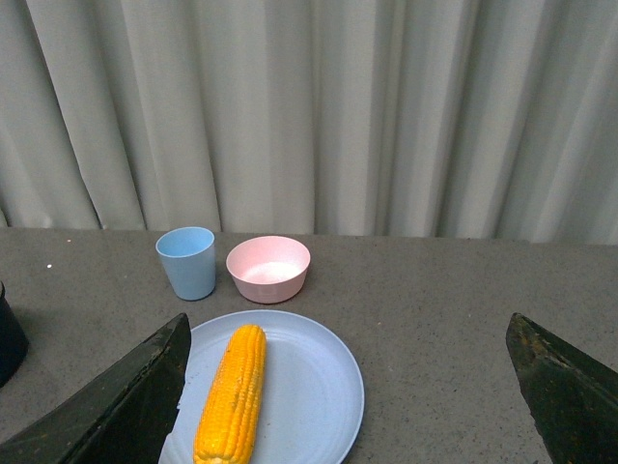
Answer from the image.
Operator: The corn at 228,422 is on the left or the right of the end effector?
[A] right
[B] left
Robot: [B] left
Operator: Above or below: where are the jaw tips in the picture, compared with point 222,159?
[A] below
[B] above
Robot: [A] below
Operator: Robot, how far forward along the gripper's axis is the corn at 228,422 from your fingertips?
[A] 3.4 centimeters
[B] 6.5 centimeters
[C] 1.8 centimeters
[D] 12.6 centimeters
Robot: [D] 12.6 centimeters
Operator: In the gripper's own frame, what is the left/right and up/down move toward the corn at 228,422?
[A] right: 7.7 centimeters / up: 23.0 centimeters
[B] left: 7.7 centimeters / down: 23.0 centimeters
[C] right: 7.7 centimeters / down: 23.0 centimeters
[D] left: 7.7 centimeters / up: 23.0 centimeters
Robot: [B] left: 7.7 centimeters / down: 23.0 centimeters
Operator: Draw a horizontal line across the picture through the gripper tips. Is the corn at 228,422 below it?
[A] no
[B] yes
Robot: [B] yes
